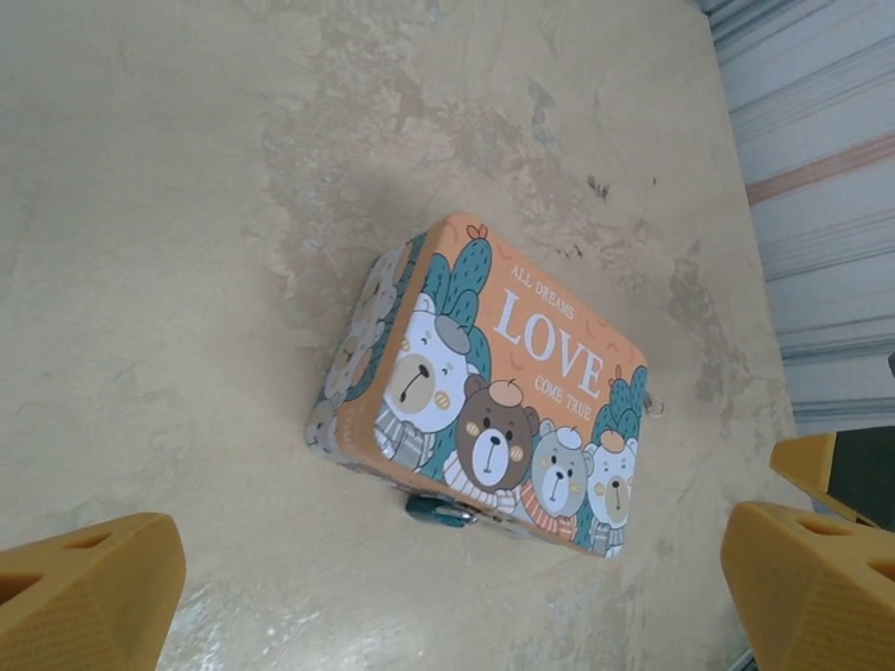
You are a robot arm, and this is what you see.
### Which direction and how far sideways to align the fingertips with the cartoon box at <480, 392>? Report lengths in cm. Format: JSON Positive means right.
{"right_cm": 1.6}

